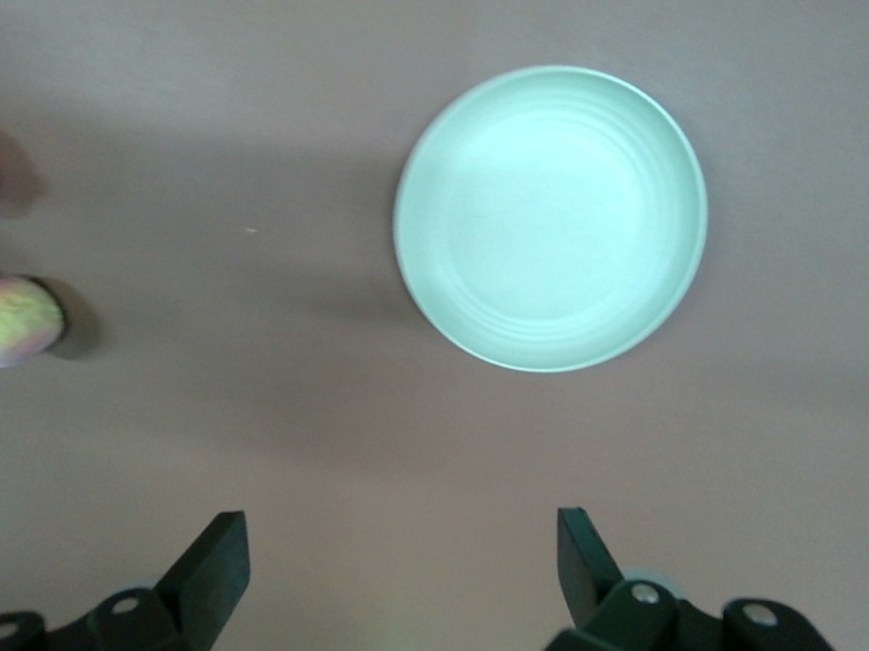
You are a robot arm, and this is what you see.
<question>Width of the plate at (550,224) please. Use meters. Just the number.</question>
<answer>0.23</answer>
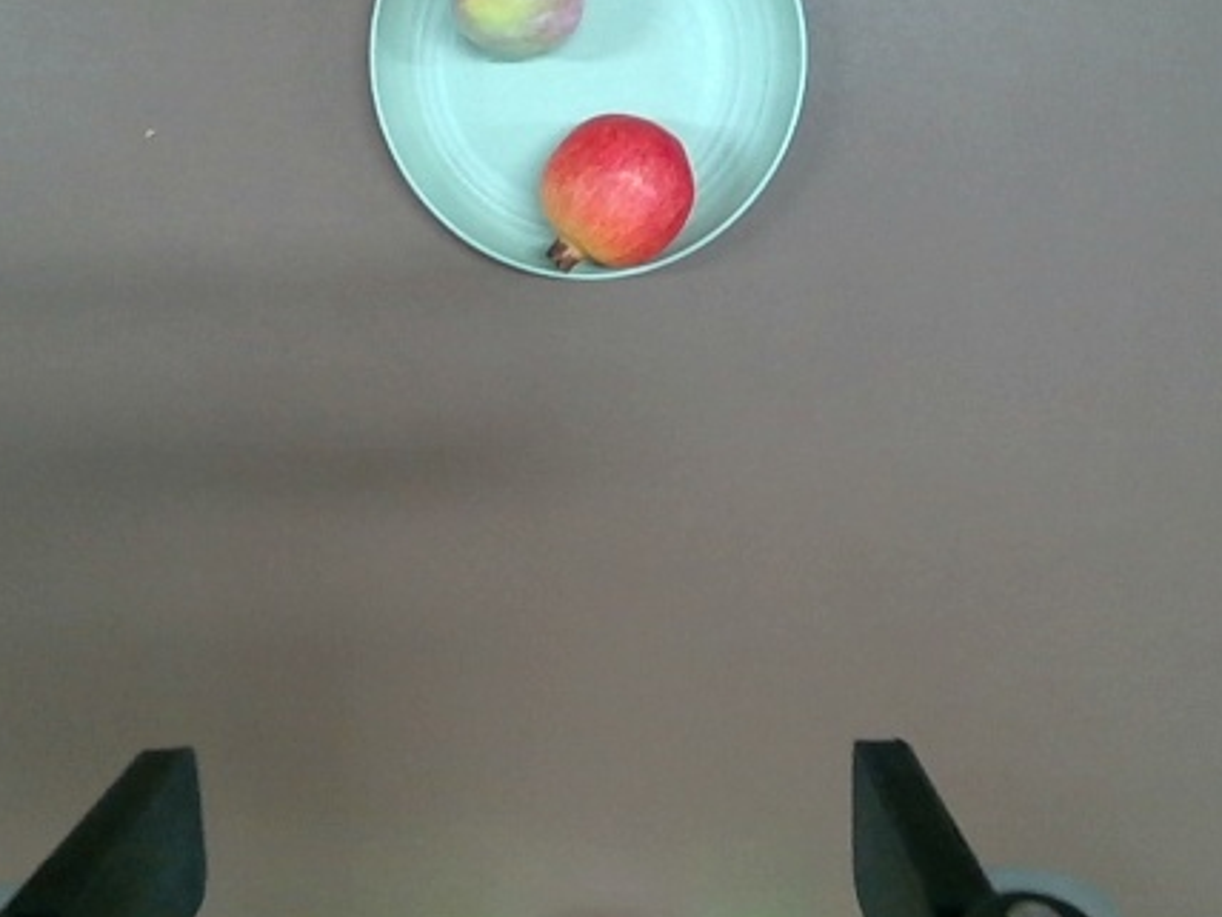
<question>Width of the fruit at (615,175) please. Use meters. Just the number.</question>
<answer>0.07</answer>
